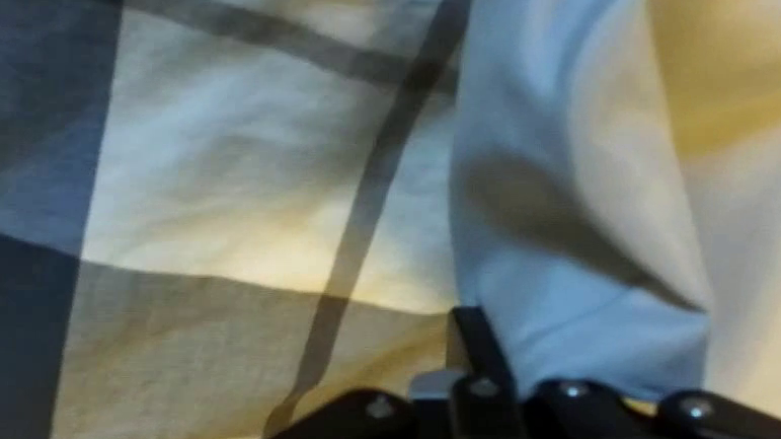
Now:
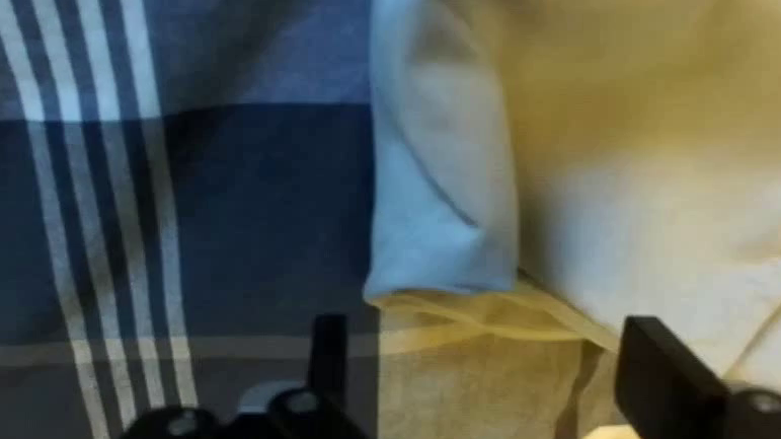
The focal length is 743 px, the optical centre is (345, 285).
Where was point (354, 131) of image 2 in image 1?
[56, 272]
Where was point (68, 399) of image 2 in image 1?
out of view
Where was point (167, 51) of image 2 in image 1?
out of view
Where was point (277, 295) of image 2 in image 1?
out of view
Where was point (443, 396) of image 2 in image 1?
out of view
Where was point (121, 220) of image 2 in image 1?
out of view
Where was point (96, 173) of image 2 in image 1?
out of view
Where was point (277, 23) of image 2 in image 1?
out of view
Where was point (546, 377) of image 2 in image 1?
out of view
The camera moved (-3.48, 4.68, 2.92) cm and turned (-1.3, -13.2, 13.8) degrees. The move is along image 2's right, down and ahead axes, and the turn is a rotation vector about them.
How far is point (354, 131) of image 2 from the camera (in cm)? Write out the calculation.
In image 1: (56, 272)
Lens distortion: small
Without the rotation = (56, 272) rotated by (1.3, 13.2, -13.8) degrees = (241, 302)
Disparity in y = 302 - 131 = 171 px
Pixels from centre = 302 - 285 = 17 px
Depth = (focal length * move down - pixels from centre * move ahead) / disparity = (743 * 4.68 - 17 * 2.92) / 171 = (3477.24 - 49.64) / 171 = 3427.6 / 171 = 20.0 cm
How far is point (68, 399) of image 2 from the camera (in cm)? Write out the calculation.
In image 1: out of view, so can't triangulate
Depth: about 25.9 cm
